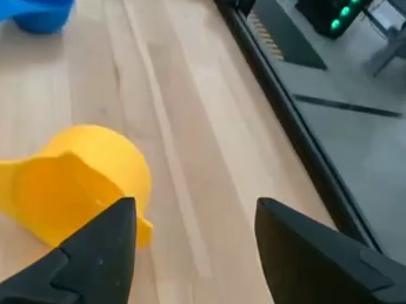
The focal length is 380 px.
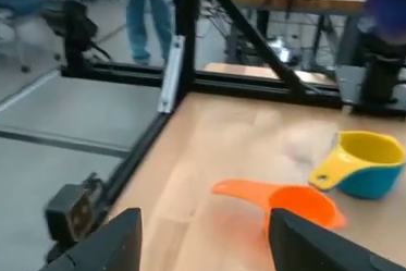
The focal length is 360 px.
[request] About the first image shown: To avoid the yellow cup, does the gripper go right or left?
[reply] Right
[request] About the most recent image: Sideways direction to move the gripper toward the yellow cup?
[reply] Right
